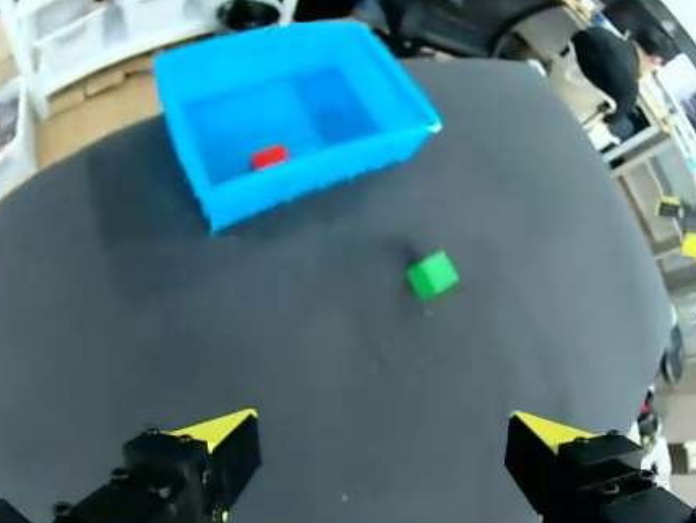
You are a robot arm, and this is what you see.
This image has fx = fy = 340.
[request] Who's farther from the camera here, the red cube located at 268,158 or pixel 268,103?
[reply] pixel 268,103
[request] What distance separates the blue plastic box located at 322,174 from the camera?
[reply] 287 mm
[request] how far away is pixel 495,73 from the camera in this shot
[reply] 514 mm
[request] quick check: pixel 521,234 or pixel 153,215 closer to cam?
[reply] pixel 153,215
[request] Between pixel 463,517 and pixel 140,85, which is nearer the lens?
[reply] pixel 463,517
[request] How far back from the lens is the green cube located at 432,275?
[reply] 295 mm
